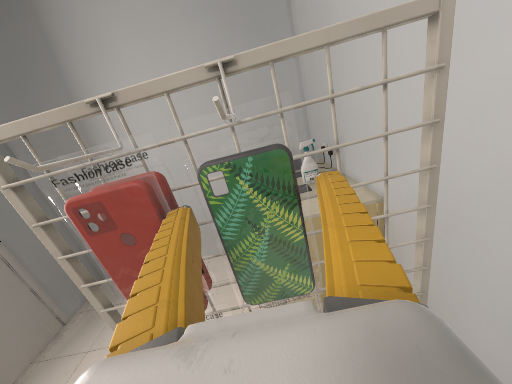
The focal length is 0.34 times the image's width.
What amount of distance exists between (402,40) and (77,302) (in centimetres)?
315.8

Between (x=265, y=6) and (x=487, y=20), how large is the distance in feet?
5.143

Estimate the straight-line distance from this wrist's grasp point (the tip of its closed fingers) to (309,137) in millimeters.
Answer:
1815

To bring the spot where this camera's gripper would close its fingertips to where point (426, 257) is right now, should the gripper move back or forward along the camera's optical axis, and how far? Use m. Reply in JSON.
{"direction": "forward", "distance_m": 0.101}

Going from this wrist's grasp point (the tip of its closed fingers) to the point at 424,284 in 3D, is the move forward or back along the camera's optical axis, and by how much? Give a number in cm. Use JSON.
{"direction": "forward", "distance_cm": 11.9}

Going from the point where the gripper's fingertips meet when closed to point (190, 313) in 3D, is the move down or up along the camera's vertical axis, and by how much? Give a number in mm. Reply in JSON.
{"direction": "down", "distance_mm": 36}

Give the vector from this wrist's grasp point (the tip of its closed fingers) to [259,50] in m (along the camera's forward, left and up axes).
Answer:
(0.008, -0.004, 0.139)

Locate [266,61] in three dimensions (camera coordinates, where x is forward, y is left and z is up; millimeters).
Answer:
(180, -10, 121)

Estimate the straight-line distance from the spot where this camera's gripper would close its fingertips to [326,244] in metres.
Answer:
0.092

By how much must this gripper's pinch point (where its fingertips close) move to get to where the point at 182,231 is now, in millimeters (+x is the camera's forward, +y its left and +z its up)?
(-43, 47, -15)

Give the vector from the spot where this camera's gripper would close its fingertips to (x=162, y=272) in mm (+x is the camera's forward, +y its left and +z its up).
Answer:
(-80, 42, -26)

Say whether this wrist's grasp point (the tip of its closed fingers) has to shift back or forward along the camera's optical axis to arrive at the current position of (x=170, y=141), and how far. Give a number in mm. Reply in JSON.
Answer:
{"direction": "forward", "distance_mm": 33}

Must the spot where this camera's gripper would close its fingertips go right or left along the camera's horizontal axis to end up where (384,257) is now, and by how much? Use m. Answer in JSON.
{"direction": "right", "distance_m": 0.044}

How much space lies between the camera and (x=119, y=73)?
159.9 centimetres

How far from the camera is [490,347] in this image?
1.817 feet

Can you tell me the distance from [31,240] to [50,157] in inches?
30.73

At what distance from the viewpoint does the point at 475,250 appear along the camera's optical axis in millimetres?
526

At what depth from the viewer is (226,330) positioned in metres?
0.050

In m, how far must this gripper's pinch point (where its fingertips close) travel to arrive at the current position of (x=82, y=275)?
0.280

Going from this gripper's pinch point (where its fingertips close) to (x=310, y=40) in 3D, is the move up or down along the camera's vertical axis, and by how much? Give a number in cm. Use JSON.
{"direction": "up", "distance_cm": 14.7}
